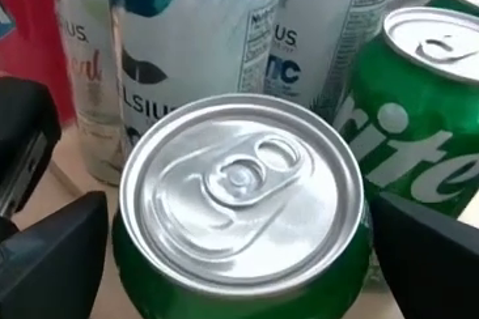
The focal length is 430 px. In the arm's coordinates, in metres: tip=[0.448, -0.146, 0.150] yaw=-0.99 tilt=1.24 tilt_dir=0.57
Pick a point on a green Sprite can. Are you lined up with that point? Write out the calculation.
Green Sprite can: pixel (242, 234)
Spot straight below the gripper: (250, 214)
Error right in the picture ≈ -0.003 m
Error up in the picture ≈ -0.018 m
Picture right, in the arm's axes = (cos(yaw), sin(yaw)) = (cos(-0.99), sin(-0.99)) = (0.549, -0.836)
Picture up, in the arm's axes = (-sin(yaw), cos(yaw)) = (0.836, 0.549)
Move = error right × picture right + error up × picture up = -0.003 × (0.549, -0.836) + (-0.018) × (0.836, 0.549) = (-0.017, -0.007) m
Target = tip + move = (0.448, -0.146) + (-0.017, -0.007) = (0.431, -0.153) m
Distance to move = √((-0.017)² + (-0.007)²) = 0.018 m
Lined up (within 0.02 m)? 0.018 < 0.02, so yes
